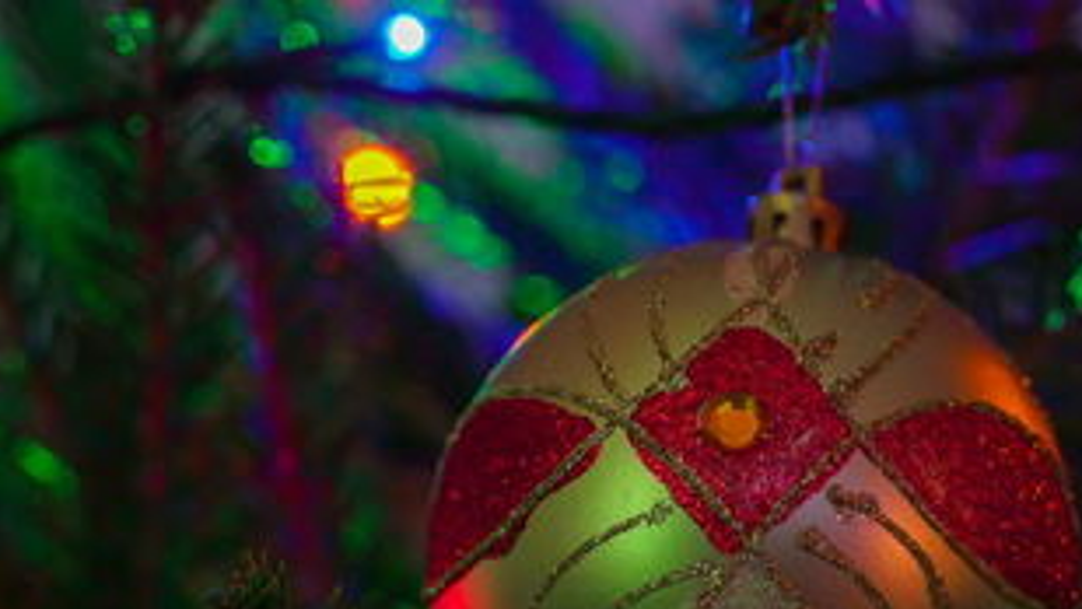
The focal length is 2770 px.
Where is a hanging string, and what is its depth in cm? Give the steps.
Pixel: (793, 89)
Edges: (796, 166), (807, 40)
Apparent span = √((807 − 796)² + (166 − 40)²) = 126 px
Physical span ≈ 1.8 cm
Distance from the camera = focal length × physical span / apparent span = 2770 × 1.8 / 126 = 39.6 cm
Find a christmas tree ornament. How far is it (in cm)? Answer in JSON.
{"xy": [751, 561], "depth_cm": 32.7}
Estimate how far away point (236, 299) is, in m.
0.462
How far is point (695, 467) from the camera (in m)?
0.330
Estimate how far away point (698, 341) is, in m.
0.338
